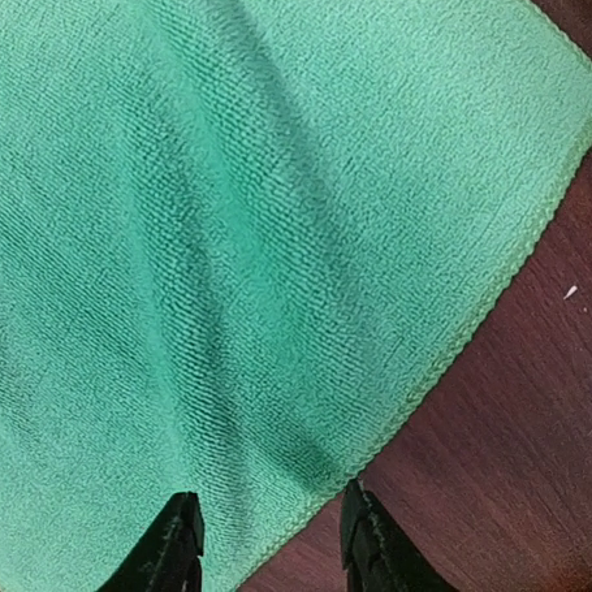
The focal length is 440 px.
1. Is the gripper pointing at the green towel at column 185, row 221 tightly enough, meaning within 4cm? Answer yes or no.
no
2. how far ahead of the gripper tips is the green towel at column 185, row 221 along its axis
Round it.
Approx. 0.04m.
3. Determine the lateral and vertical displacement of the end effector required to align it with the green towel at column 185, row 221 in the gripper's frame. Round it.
0.02m to the left; 0.06m up.
